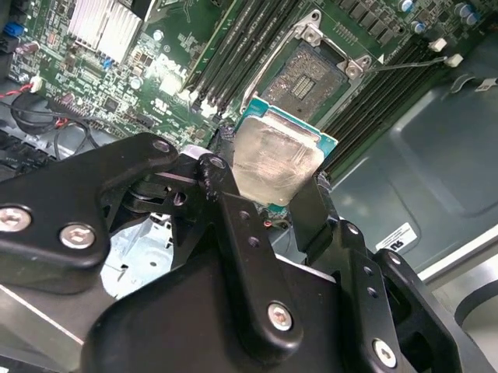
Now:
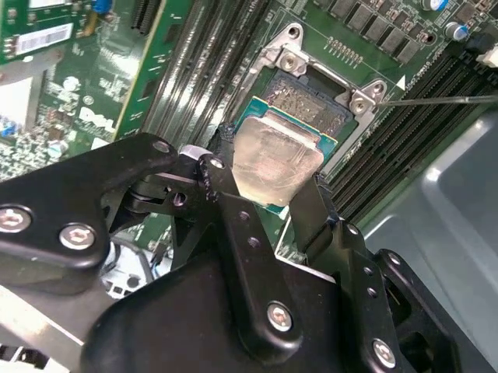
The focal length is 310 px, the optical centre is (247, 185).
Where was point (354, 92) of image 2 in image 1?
[350, 61]
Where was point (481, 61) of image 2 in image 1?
[430, 47]
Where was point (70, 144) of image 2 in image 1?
[144, 81]
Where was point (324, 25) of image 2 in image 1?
[335, 13]
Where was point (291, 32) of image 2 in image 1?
[313, 16]
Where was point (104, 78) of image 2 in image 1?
[182, 33]
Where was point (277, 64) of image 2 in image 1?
[302, 36]
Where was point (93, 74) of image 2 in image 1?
[175, 30]
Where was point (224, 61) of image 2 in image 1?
[266, 31]
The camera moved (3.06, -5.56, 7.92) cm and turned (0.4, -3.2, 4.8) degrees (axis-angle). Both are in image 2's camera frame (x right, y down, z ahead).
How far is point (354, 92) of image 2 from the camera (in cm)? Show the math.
Match in image 1: (350, 61)
Lens distortion: small
Corrected for the turn = (350, 61) rotated by (-0.4, 3.2, -4.8) degrees = (358, 52)
Parallax in y = 52 - 92 = -40 px
Pixels from centre = 52 - 185 = -133 px
Depth = (focal length × move down - pixels from centre × move ahead) / parallax = (310 × (-5.56) - (-133) × 7.92) / (-40) = (-1723.6 - (-1053.36)) / (-40) = -670.24 / (-40) = 16.8 cm
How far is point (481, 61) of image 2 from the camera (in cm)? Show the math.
Match in image 1: (430, 47)
Lens distortion: small
Corrected for the turn = (430, 47) rotated by (-0.4, 3.2, -4.8) degrees = (441, 29)
Parallax in x = 441 - 481 = -40 px
Pixels from centre = 441 - 247 = 194 px
Depth = (focal length × move right - pixels from centre × move ahead) / parallax = (310 × 3.06 - 194 × 7.92) / (-40) = (948.6 - 1536.48) / (-40) = -587.88 / (-40) = 14.7 cm
